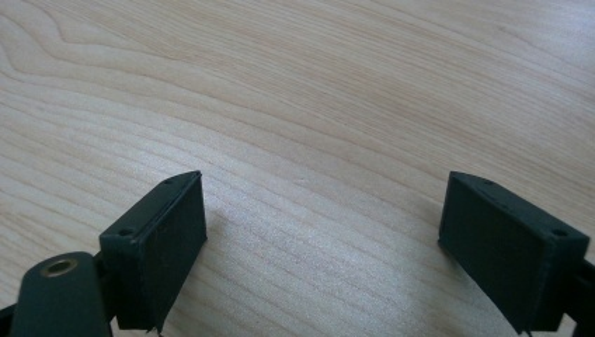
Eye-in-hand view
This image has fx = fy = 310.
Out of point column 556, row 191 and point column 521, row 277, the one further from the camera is point column 556, row 191.
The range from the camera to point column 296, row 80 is 135 mm.
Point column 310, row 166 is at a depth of 115 mm.
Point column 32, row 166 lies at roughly 116 mm from the camera.
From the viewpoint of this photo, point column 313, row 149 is 118 mm away.
